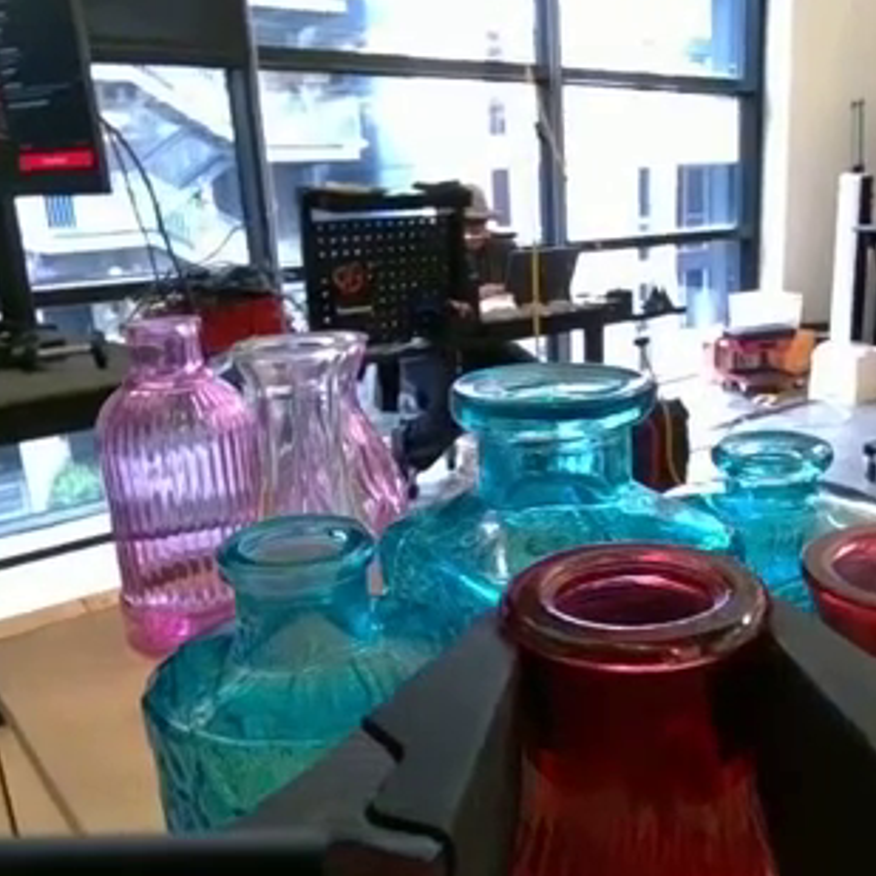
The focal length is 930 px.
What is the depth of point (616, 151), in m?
4.62
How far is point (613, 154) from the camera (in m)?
4.61
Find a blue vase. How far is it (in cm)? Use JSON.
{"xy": [267, 687], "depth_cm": 16.8}
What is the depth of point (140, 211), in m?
3.28
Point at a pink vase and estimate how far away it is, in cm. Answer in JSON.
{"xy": [174, 426], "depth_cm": 34.8}
